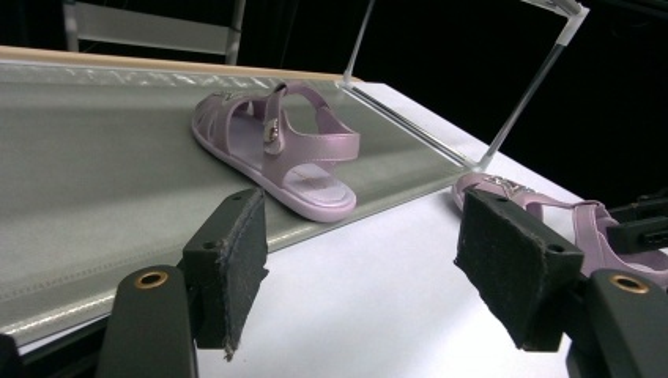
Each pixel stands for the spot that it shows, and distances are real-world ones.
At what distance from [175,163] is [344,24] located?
5.029 feet

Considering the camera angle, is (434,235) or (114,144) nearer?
(114,144)

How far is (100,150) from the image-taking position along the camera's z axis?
24.2cm

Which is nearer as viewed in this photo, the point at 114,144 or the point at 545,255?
the point at 545,255

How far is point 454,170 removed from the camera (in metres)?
0.41

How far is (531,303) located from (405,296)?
15.7 cm

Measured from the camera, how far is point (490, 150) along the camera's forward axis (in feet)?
1.37

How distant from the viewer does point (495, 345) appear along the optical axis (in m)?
0.21

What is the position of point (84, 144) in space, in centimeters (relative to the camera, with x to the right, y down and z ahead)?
(-17.8, -3.2, 24.2)

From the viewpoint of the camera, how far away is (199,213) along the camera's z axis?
22.1cm

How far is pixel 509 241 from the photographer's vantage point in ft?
0.27

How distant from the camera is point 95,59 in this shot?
343 millimetres

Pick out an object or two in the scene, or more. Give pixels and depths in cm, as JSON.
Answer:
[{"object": "shelved sandal", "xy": [276, 148], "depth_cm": 22.7}]

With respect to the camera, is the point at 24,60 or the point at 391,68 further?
the point at 391,68

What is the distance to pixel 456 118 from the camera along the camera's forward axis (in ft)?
4.25

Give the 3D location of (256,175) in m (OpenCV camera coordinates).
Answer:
(-0.057, -0.010, 0.252)

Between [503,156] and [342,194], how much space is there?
0.37 metres

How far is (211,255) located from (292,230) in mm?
166
